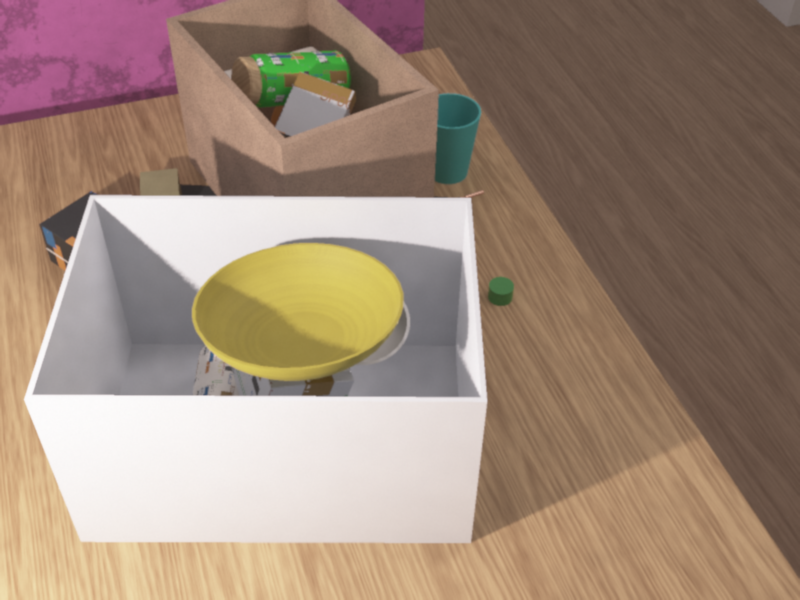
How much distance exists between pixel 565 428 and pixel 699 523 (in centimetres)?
16.8

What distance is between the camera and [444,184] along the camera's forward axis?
1390 millimetres

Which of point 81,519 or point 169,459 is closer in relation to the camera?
point 169,459

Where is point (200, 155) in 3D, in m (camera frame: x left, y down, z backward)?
(0.264, -0.191, -1.359)

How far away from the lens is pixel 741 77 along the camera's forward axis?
3.002 metres

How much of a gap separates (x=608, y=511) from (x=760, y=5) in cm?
270.7

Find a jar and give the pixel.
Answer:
[283, 72]

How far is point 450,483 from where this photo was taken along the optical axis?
932 millimetres

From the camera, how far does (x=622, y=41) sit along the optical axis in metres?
3.131

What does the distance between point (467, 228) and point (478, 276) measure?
0.259 m

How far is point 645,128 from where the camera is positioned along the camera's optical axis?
2822 mm

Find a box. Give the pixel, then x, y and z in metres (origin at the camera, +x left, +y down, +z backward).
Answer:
[313, 105], at (0.101, -0.228, -1.204)

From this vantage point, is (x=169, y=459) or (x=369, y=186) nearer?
(x=169, y=459)

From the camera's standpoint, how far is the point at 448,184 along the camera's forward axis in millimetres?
1390

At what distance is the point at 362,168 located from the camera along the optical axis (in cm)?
117.0

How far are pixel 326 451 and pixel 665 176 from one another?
1.986 m

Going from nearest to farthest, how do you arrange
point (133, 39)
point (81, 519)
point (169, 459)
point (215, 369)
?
point (169, 459) → point (81, 519) → point (215, 369) → point (133, 39)

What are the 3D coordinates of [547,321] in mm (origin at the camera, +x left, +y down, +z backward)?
(-174, 25, -1215)

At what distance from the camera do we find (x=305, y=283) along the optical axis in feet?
3.393
